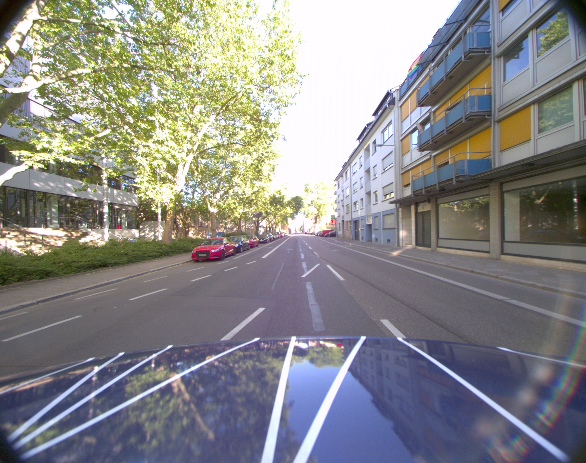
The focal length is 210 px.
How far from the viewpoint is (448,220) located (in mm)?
12766

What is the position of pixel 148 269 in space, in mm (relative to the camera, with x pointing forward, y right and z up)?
(10182, -7223, -1776)

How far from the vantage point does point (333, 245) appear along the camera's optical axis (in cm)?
2342

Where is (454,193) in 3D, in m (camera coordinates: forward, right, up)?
(11.15, 8.69, 2.19)

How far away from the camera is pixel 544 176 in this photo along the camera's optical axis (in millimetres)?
7211

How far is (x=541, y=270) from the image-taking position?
7.29m

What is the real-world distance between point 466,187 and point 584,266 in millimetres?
5220

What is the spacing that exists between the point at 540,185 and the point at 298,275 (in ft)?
30.4

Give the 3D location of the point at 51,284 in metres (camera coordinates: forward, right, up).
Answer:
(7.23, -8.51, -1.77)

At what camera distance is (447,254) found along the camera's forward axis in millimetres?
12009

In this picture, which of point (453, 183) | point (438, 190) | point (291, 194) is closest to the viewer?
point (453, 183)

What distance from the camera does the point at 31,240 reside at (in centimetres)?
1249

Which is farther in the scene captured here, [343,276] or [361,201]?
[361,201]

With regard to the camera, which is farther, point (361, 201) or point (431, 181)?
point (361, 201)

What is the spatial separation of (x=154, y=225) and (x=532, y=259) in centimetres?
4492

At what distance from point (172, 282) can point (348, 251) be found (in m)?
12.7

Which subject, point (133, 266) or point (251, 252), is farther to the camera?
point (251, 252)

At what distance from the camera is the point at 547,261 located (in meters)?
7.21

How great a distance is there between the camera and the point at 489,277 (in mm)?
6858

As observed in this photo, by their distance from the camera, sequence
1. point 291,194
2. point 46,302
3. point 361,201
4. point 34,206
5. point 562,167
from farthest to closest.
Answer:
point 291,194 → point 361,201 → point 34,206 → point 562,167 → point 46,302

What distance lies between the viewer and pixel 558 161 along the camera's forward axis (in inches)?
246

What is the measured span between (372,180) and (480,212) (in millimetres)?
12000

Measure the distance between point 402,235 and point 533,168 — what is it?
10285mm
